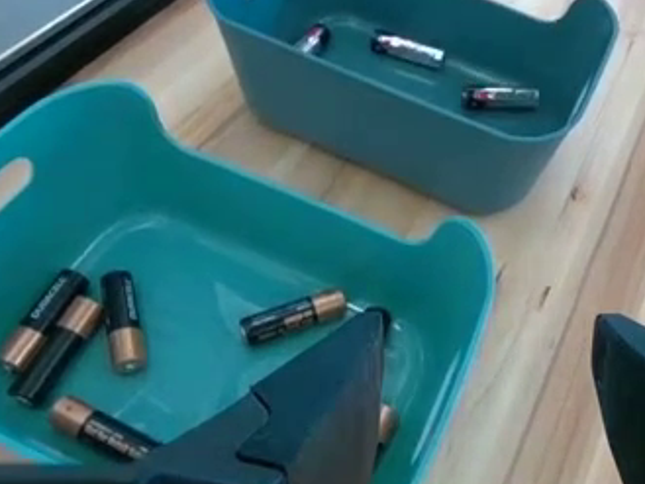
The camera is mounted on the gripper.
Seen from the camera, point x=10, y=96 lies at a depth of 0.38 metres.
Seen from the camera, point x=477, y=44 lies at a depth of 0.41 metres.
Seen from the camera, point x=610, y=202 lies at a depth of 0.36 metres.
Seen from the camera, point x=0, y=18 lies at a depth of 1.65 metres.
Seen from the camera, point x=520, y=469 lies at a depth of 0.27 metres.
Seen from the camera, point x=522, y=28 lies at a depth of 0.39 metres.
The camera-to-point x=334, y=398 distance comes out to 0.08 metres.
